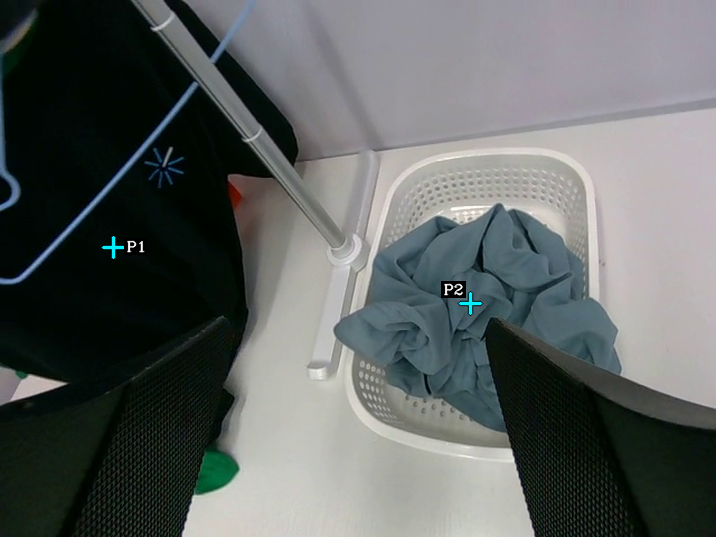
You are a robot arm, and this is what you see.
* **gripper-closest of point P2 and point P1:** point P2
